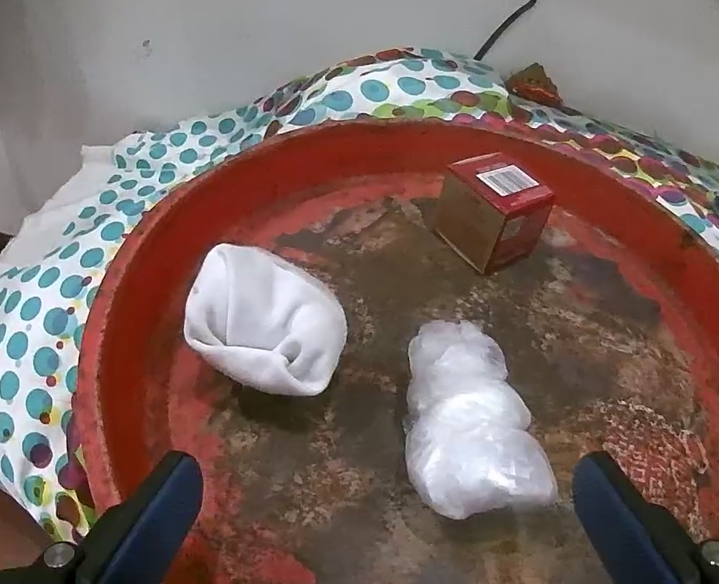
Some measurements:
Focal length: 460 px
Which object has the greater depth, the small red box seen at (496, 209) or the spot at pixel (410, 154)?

the spot at pixel (410, 154)

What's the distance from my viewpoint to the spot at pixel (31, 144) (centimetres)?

74.4 cm

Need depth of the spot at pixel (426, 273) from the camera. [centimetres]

24.0 cm

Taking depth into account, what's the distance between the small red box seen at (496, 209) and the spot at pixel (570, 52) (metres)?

0.337 m

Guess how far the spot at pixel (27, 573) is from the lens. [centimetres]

5.5 cm

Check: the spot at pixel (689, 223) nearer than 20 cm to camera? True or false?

false

